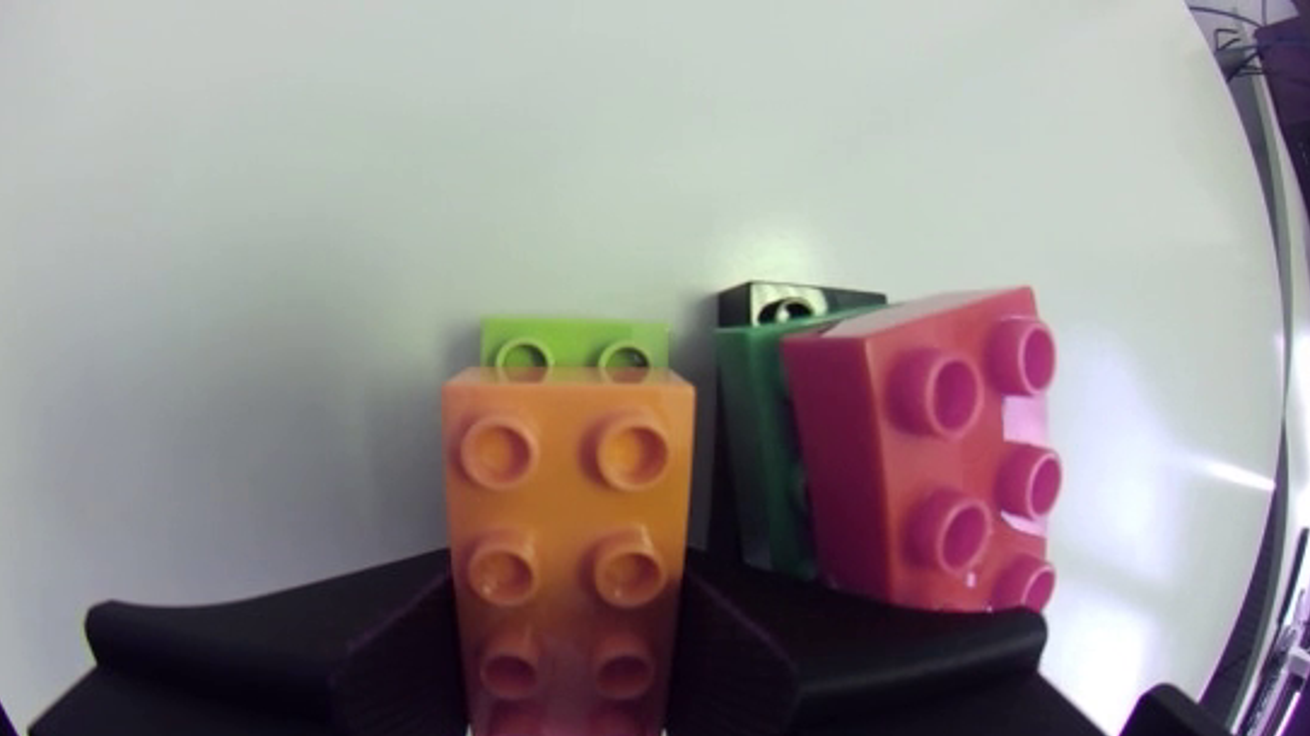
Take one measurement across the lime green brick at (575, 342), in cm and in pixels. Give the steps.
Real size: about 3.2 cm
Endpoints: (481, 342), (669, 342)
Size in pixels = 669 - 481 = 188 px
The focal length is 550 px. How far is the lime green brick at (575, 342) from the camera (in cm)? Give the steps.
Depth = focal length * real size / size in pixels = 550 * 3.2 / 188 = 9.4 cm
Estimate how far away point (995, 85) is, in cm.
10.9
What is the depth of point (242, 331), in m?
0.108
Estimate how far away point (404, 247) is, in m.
0.108
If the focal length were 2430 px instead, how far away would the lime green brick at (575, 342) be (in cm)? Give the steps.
Depth = focal length * real size / size in pixels = 2430 * 3.2 / 188 = 41.4 cm
